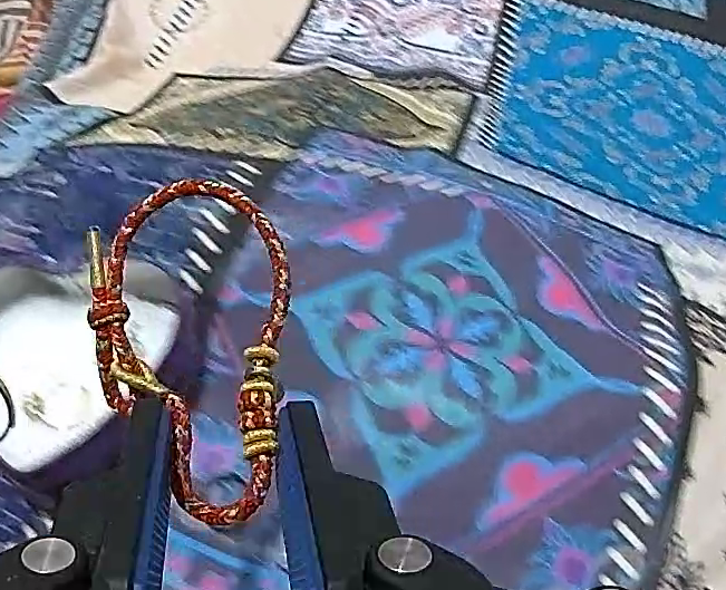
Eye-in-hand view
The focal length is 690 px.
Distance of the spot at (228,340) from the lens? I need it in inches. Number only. 10.7
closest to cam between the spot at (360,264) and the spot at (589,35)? spot at (360,264)
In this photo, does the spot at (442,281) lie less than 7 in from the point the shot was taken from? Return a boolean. false
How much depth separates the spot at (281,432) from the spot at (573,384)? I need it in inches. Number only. 5.4
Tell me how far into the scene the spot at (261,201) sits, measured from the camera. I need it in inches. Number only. 12.0
